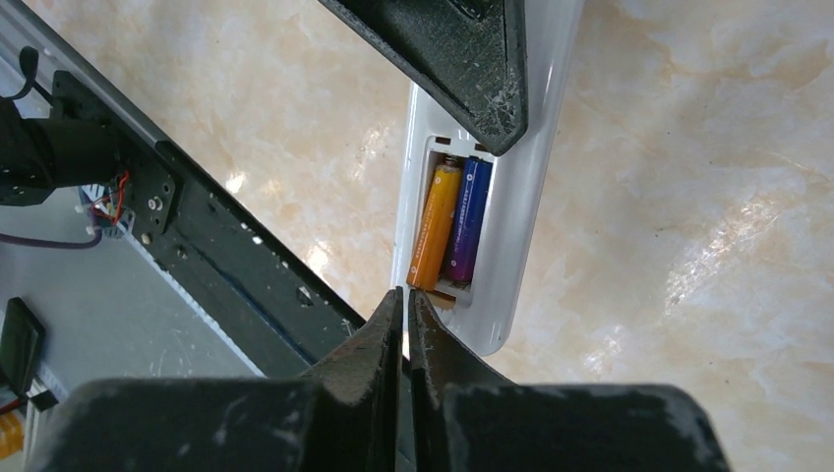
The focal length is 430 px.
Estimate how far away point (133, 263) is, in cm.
46.1
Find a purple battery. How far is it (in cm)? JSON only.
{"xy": [473, 191], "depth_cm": 13.7}
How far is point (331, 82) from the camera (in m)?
0.298
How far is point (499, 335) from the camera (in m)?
0.153
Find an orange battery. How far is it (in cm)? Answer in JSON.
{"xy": [439, 213], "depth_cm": 14.2}
